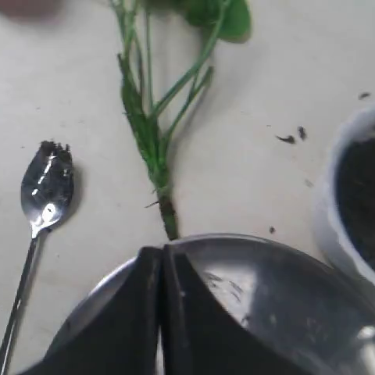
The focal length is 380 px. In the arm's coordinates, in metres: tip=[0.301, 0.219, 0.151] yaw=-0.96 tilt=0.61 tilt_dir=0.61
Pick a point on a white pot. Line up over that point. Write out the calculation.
White pot: pixel (341, 226)
Where the gripper would land: (158, 271)
Gap right in the image ~ 0.101 m
Gap up in the image ~ 0.026 m
Image right, in the arm's axes = (cos(yaw), sin(yaw)) = (cos(-0.96), sin(-0.96)) = (0.574, -0.819)
Image up, in the arm's axes = (-sin(yaw), cos(yaw)) = (0.819, 0.574)
Move = gap right * image right + gap up * image up = 0.101 * (0.574, -0.819) + 0.026 * (0.819, 0.574) = (0.079, -0.068) m
New position = tip + move = (0.301, 0.219) + (0.079, -0.068) = (0.380, 0.151) m
Distance to move = sqrt(0.079**2 + (-0.068)**2) = 0.104 m
Lined up before the move (within 0.02 m)? 0.104 >= 0.02, so no
